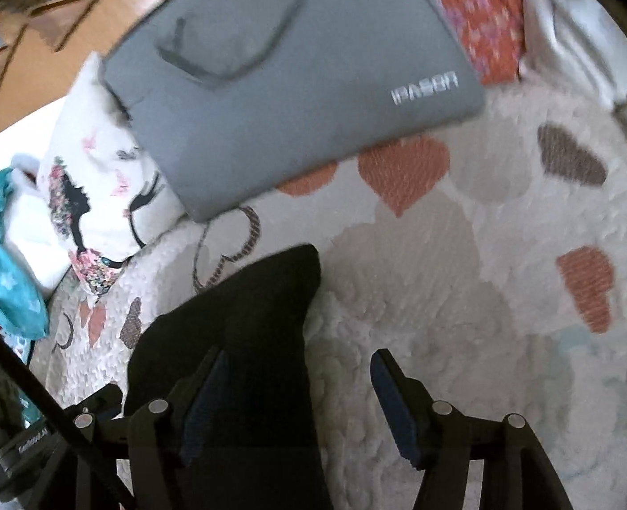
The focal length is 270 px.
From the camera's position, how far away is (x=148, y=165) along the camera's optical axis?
31.4cm

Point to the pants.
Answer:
(249, 330)

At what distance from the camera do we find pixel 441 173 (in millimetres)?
206

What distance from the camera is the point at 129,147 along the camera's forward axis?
30.3 cm

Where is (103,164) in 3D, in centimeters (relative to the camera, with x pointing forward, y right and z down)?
(29.8, -30.2, -14.2)

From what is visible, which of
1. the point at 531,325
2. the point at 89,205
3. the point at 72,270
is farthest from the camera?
the point at 72,270

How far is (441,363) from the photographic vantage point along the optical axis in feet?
0.46

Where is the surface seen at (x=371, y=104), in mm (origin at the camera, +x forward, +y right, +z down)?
(234, 58, -148)

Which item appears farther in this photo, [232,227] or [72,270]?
[72,270]

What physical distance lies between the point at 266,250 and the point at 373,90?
0.624ft

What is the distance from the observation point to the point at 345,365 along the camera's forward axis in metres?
0.17

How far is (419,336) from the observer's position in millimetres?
156

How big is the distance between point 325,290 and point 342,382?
69 millimetres

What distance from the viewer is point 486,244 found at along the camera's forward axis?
0.16m

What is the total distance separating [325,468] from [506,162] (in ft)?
0.88

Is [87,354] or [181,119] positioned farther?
[87,354]

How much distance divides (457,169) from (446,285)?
0.345ft

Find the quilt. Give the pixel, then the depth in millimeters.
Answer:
[458, 330], 147 millimeters

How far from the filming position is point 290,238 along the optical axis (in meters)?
0.25
